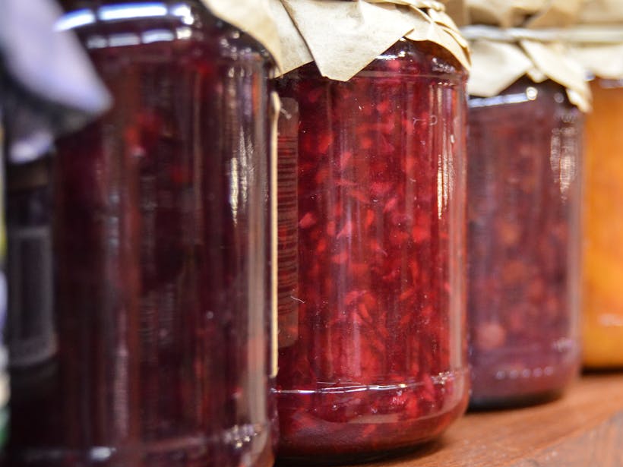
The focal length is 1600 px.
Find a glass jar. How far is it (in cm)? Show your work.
Position in the image: (375, 258)
Opposite edges: (361, 455), (390, 46)
Apparent size = √((390 - 361)² + (455 - 46)²) = 410 px
True size ≈ 11.3 cm
Depth = focal length × true size / apparent size = 1600 × 11.3 / 410 = 44.1 cm
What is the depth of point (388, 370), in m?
0.44
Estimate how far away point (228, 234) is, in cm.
39.2
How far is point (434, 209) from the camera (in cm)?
45.3
